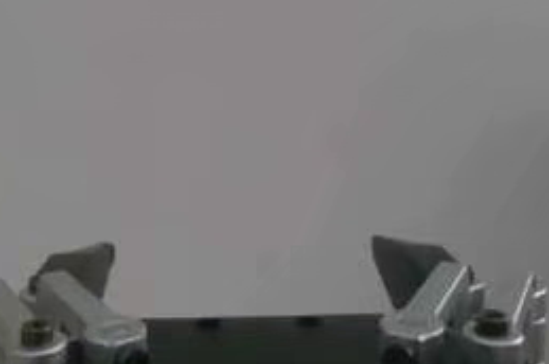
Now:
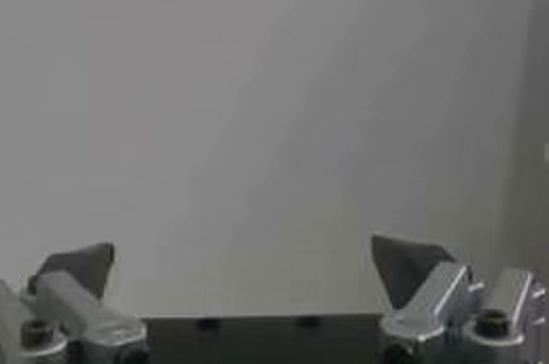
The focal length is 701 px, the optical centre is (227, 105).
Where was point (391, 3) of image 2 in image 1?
[493, 161]
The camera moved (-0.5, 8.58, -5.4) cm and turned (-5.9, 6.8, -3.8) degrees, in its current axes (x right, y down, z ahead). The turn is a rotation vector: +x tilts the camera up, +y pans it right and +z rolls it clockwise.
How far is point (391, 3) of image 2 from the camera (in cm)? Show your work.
Same point in image 1: (493, 161)
Lens distortion: small
Corrected for the turn = (493, 161) rotated by (5.9, -6.8, 3.8) degrees = (399, 102)
Parallax in y = 102 - 3 = 99 px
Pixels from centre = 102 - 105 = -3 px
Depth = (focal length · move down - pixels from centre · move ahead) / parallax = (701 · 8.58 - (-3) · (-5.4)) / 99 = (6014.58 - 16.2) / 99 = 5998.38 / 99 = 60.6 cm
